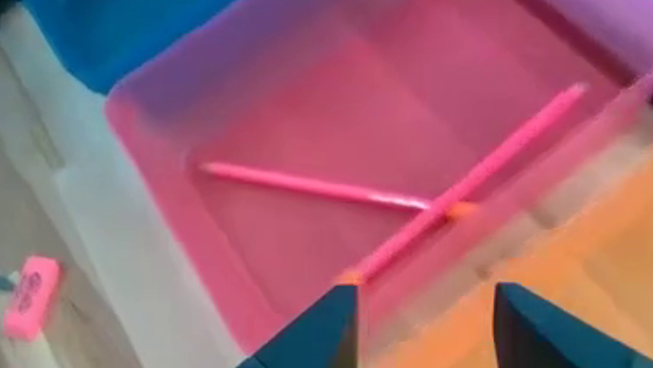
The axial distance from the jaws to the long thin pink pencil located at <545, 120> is 9.0 inches.
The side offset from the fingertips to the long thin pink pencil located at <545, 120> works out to 3.3 inches right.
